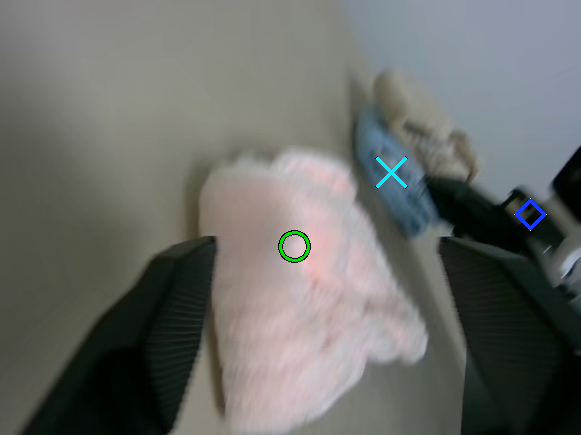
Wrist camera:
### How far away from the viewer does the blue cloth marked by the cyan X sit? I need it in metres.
About 0.395 metres.

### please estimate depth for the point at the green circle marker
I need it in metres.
It's about 0.145 metres away.

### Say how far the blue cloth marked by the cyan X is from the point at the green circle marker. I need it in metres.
0.280 metres or so.

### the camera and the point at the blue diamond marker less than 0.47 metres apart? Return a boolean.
true

